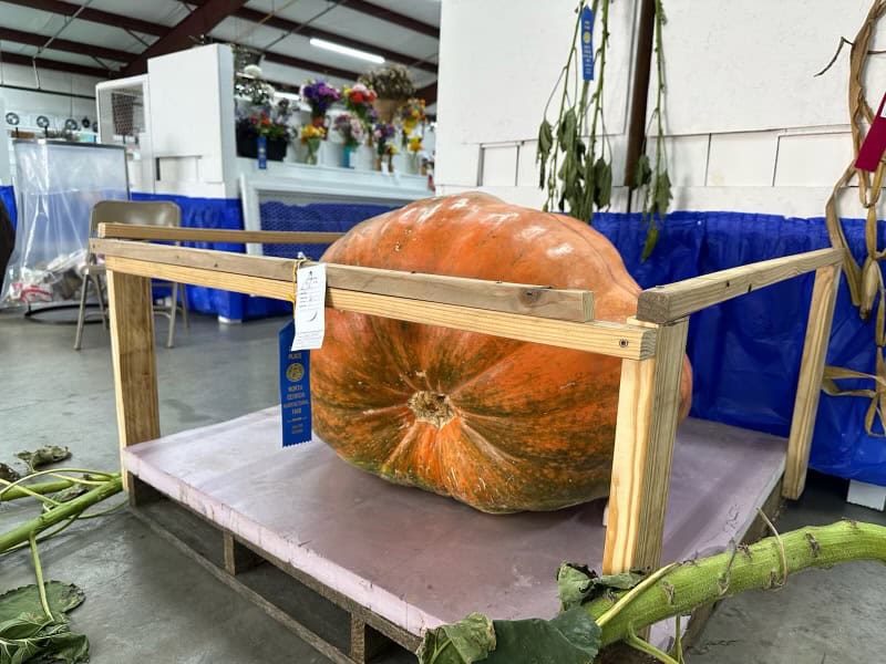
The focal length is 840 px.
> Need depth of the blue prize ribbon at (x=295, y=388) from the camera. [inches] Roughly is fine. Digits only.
62
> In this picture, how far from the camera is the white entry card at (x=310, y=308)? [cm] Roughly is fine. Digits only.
136
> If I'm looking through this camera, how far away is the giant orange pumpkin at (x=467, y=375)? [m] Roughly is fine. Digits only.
1.47
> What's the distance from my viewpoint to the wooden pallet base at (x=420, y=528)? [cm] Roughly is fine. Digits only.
154
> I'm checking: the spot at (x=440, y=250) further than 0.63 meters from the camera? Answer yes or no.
yes
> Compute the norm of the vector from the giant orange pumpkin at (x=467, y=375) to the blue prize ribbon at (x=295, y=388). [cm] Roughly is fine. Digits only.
34
